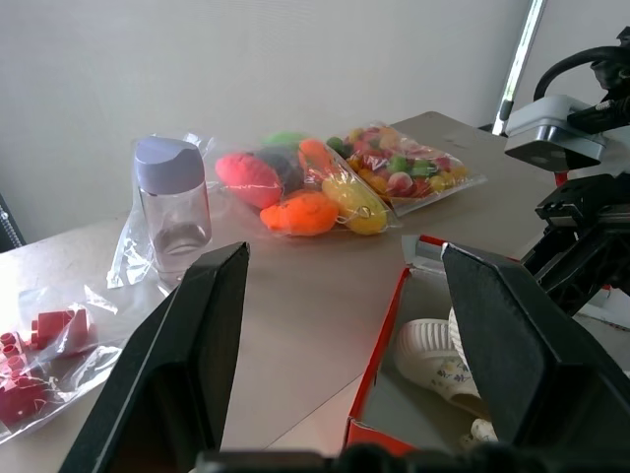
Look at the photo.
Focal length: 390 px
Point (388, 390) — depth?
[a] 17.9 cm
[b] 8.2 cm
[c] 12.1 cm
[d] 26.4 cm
d
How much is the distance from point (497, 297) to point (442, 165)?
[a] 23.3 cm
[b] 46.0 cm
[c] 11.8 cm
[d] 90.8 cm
b
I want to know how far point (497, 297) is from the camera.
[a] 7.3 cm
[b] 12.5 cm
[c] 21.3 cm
a
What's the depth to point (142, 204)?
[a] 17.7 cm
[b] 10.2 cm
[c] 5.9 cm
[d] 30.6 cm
d
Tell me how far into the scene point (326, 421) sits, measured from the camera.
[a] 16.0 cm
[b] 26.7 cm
b
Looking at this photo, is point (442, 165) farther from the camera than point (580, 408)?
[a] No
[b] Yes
b
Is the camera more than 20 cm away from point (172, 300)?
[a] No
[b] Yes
a
